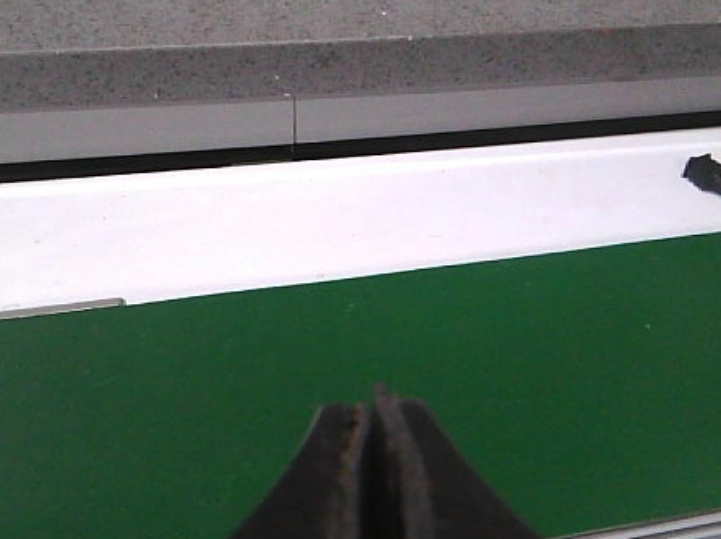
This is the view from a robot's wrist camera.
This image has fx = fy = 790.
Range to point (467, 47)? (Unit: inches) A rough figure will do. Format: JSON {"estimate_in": 21}
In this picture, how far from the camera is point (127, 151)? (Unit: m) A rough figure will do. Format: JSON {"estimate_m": 0.55}
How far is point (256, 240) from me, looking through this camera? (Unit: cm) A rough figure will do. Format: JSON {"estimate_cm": 51}
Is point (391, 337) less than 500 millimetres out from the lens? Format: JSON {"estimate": true}
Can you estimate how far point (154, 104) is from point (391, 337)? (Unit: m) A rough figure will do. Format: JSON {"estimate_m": 0.25}
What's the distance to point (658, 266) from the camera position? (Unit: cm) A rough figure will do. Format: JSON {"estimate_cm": 41}
